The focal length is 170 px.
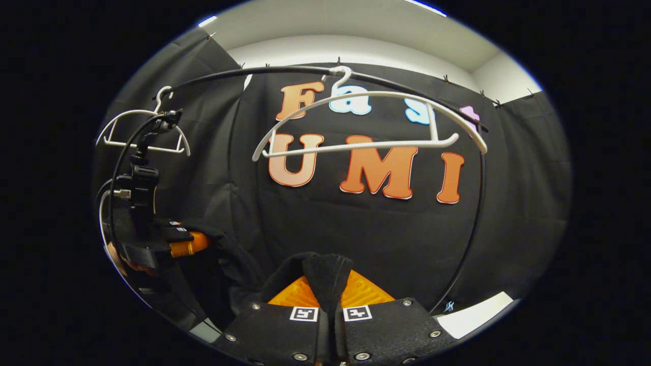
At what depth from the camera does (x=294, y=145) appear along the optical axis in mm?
892

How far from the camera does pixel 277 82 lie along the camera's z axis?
34.73 inches

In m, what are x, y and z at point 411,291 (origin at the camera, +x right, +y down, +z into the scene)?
(0.547, 0.767, 0.730)

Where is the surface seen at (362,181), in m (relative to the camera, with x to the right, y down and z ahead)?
(0.175, -0.031, 0.789)

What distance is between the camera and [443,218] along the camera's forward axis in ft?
2.28

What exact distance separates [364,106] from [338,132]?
0.793ft

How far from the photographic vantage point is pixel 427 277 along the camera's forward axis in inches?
27.87

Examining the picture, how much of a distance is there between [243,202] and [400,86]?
3.268 ft

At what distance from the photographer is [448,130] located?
68.9 centimetres

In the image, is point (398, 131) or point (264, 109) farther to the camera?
point (264, 109)

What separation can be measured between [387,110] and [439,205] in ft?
2.15

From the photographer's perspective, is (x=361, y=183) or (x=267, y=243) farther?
(x=267, y=243)

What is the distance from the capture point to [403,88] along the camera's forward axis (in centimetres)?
25.4

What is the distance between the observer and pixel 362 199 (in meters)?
0.79

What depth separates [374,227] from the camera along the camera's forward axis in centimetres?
77.5

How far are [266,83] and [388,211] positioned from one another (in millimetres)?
1239

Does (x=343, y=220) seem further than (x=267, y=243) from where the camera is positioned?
No
